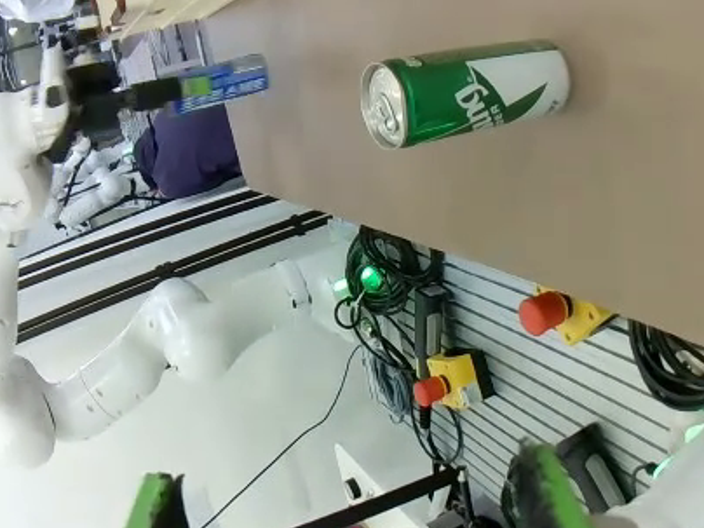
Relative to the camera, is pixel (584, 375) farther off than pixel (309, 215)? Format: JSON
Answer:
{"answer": false}
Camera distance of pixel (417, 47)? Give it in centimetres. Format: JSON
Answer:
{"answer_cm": 54.4}
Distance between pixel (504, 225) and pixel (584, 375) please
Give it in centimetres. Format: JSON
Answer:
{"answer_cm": 26.7}
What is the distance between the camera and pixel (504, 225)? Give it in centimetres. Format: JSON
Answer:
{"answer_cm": 51.5}
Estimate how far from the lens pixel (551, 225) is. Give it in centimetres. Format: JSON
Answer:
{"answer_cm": 46.1}
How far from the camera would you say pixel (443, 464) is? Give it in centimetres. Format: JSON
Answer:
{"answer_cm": 110.8}
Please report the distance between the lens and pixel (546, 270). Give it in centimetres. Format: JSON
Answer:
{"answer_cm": 48.2}
